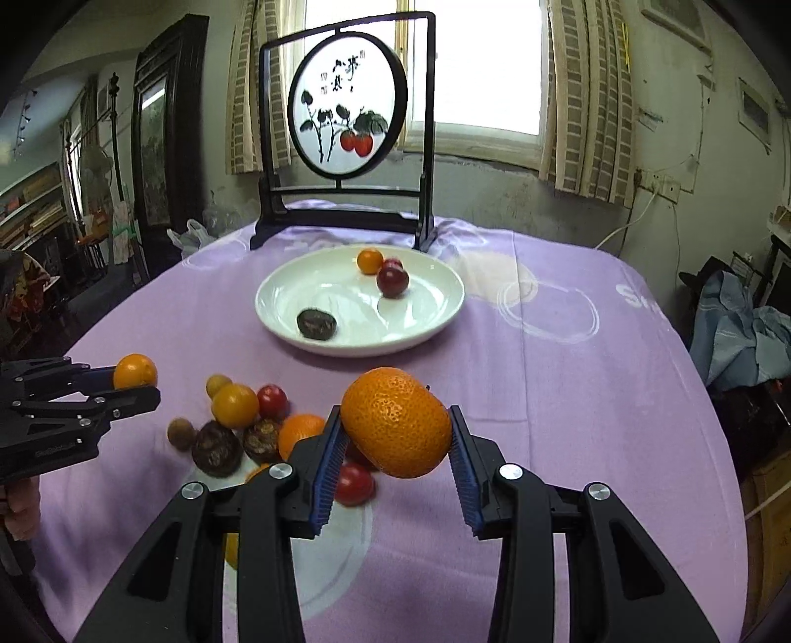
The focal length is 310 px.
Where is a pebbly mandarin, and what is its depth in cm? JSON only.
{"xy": [397, 429], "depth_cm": 9.6}
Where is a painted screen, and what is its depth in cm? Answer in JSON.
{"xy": [346, 106], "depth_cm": 41.2}
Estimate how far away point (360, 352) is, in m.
0.28
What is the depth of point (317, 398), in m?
0.27
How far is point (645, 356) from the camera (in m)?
0.29
